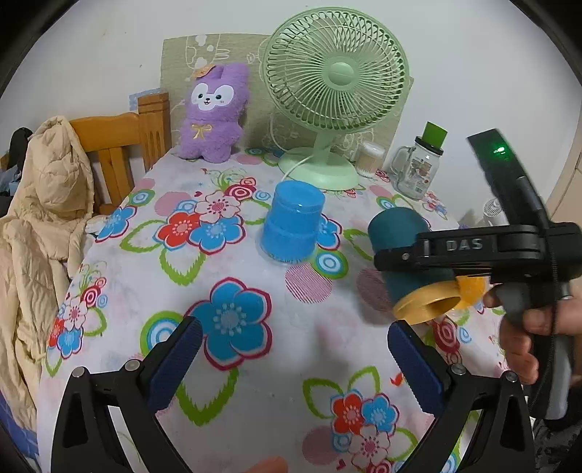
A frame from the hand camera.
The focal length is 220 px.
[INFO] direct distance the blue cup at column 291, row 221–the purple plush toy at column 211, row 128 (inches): 12
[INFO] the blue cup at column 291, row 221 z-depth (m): 0.22
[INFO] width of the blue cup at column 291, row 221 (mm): 56
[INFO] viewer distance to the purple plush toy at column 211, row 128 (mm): 364
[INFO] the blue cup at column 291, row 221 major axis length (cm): 9
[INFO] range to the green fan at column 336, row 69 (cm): 22
